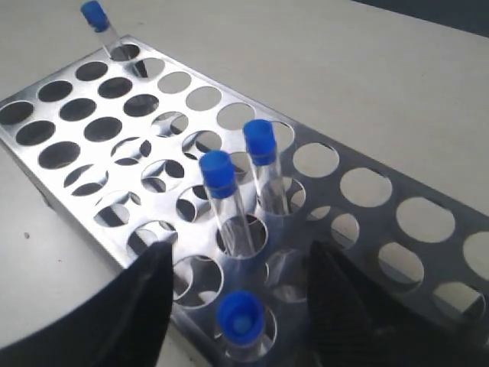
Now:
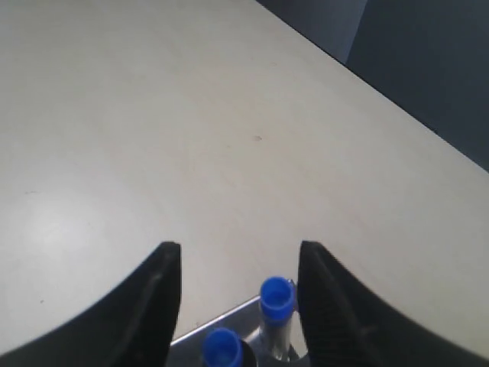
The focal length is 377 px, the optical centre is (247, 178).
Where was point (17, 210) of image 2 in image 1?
out of view
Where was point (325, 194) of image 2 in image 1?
[198, 39]
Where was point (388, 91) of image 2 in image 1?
out of view
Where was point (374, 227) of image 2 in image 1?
[237, 45]
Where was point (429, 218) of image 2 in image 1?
[278, 28]
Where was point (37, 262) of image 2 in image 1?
out of view
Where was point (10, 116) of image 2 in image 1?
out of view
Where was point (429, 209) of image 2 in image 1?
[278, 24]
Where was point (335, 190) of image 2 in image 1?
[206, 34]
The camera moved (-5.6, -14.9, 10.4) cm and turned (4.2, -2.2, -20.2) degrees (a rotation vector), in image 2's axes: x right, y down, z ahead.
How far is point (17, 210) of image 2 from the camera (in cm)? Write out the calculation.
Match in image 1: out of view, so can't triangulate
Depth by eye: about 28.3 cm
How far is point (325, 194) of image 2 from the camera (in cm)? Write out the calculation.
Match in image 1: (198, 39)
Lens distortion: small
With the camera's turn undone = (198, 39) rotated by (-4.2, 2.2, 20.2) degrees = (258, 64)
Parallax in y = 64 - 194 = -130 px
Pixels from centre = 64 - 178 = -114 px
Depth = (focal length * move down - pixels from centre * move ahead) / parallax = (377 * (-14.9) - (-114) * 10.4) / (-130) = (-5617.3 - (-1185.6)) / (-130) = -4431.7 / (-130) = 34.1 cm
